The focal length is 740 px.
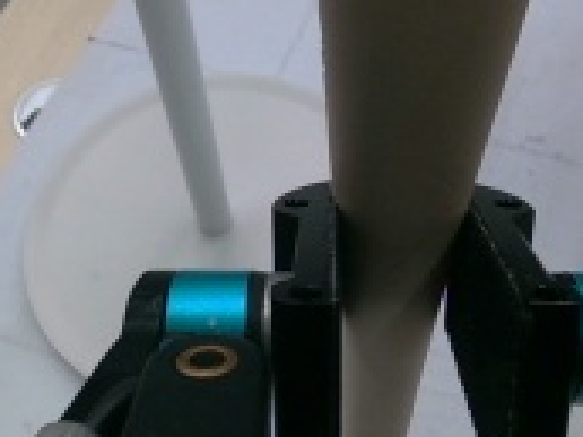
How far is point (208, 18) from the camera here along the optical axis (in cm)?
49.5

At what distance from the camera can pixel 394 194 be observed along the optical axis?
0.088 metres

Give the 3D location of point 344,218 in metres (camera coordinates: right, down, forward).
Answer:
(0.007, 0.000, 0.097)

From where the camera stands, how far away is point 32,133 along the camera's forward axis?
45.2cm

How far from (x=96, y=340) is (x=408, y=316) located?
0.283 m

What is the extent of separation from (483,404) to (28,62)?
1.574 ft

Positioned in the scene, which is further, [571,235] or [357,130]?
[571,235]

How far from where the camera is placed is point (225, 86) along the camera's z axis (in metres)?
0.449

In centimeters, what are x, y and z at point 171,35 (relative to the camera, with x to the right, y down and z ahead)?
(-4.6, -7.0, 28.2)

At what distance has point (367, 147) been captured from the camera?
0.271ft

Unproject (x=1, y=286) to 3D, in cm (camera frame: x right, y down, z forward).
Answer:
(-15.5, 3.6, 40.3)

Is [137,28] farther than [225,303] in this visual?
Yes

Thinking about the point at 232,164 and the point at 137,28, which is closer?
the point at 232,164

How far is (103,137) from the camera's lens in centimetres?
43.5

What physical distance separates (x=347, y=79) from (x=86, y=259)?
1.113ft

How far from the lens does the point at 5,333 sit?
0.388 m

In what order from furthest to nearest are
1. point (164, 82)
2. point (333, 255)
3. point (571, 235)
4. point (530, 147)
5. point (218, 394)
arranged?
point (530, 147), point (571, 235), point (164, 82), point (333, 255), point (218, 394)

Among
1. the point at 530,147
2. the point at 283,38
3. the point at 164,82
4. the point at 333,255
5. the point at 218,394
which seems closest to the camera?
the point at 218,394

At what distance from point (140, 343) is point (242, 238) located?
31.6 cm

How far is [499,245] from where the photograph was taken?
0.087 m

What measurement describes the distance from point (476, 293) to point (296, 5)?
435 millimetres

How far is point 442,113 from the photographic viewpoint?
0.253ft

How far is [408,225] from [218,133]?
0.348m
